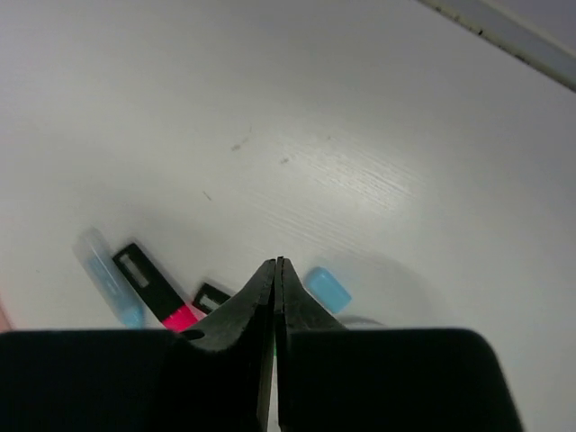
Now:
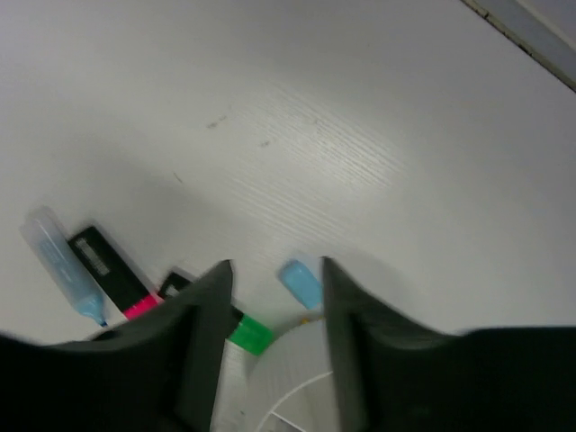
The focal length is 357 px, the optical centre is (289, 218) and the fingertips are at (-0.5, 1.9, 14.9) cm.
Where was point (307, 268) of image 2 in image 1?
[331, 274]
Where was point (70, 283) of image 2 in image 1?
[115, 295]
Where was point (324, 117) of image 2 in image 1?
[336, 133]
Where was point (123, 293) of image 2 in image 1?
[161, 304]
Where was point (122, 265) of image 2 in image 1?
[160, 278]
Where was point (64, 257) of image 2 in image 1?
[110, 273]
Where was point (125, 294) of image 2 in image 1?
[163, 305]
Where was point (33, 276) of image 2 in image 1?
[83, 291]
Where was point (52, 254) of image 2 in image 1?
[99, 269]
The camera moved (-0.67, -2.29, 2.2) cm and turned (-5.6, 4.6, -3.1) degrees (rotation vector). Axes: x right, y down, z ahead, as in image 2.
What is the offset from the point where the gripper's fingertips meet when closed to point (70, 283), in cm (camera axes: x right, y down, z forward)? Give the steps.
Match in image 1: (115, 295)
Lens distortion: small
With the camera's turn undone = (115, 295) rotated by (5.6, -4.6, 3.1) degrees = (78, 251)
Shift in y = 251 − 283 = -32 px
Pixels from centre = 251 − 218 = 33 px
Depth = (focal length × move down − pixels from centre × move ahead) / shift = (357 × (-2.29) − 33 × 2.2) / (-32) = (-817.53 − 72.6) / (-32) = -890.13 / (-32) = 27.8 cm
Right of the camera ≈ -17.3 cm
Down from the camera ≈ 5.1 cm
From the fingertips = (right, down, depth) − fingertips = (-17.3, 5.1, 27.8) − (-0.5, 1.9, 14.9) = (-16.8, 3.2, 12.9) cm
If I closed now, would that point be between the fingertips? no
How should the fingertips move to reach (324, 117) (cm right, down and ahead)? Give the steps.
Match in image 1: (336, 133)
Lens distortion: small
With the camera's turn undone = (336, 133) rotated by (5.6, -4.6, 3.1) degrees = (314, 98)
Shift in y = 98 − 117 = -19 px
Pixels from centre = 98 − 218 = -120 px
Depth = (focal length × move down − pixels from centre × move ahead) / shift = (357 × (-2.29) − (-120) × 2.2) / (-19) = (-817.53 − (-264)) / (-19) = -553.53 / (-19) = 29.1 cm
Right of the camera = (x − centre x) × depth / focal length = (324 − 289) × 29.1 / 357 = 2.9 cm
Down from the camera = (y − centre y) × depth / focal length = (117 − 218) × 29.1 / 357 = -8.2 cm
From the fingertips = (right, down, depth) − fingertips = (2.9, -8.2, 29.1) − (-0.5, 1.9, 14.9) = (3.4, -10.1, 14.2) cm
If I closed now, would that point be between the fingertips? no
